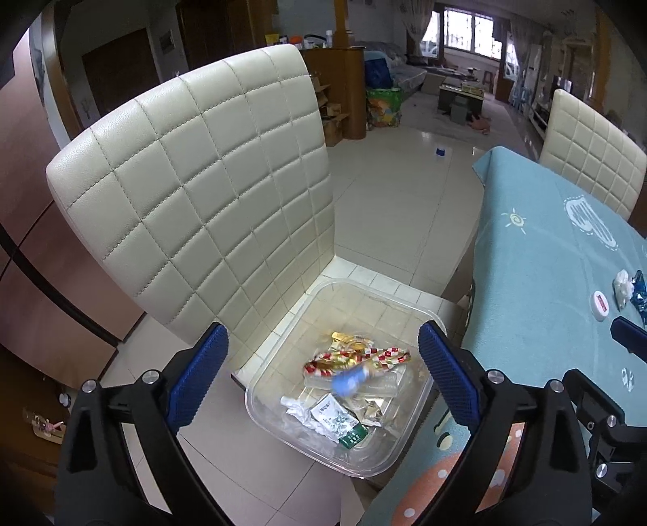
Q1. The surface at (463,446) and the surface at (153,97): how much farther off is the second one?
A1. Approx. 5.5cm

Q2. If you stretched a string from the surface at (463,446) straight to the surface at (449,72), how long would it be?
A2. Approx. 532.1cm

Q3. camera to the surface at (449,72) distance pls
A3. Approx. 324.3cm

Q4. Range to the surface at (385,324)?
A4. Approx. 43.0cm

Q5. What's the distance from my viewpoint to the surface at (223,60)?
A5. Approx. 23.0cm

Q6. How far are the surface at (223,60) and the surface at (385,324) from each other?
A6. Approx. 49.2cm

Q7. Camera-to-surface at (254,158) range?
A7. Approx. 31.3cm

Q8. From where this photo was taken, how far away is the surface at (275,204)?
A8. Approx. 38.0cm

